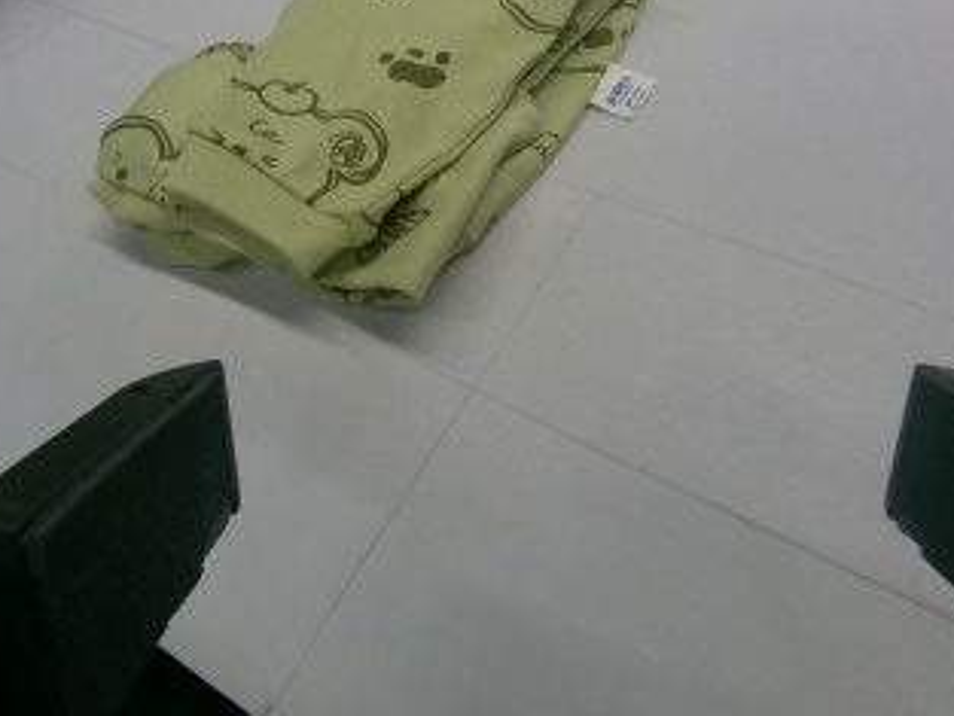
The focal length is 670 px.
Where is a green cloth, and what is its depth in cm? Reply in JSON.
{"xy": [327, 153], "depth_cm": 22.9}
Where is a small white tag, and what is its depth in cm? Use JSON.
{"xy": [626, 86], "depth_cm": 27.6}
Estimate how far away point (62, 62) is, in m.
0.321
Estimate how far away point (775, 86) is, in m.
0.271
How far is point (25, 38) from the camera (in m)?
0.334
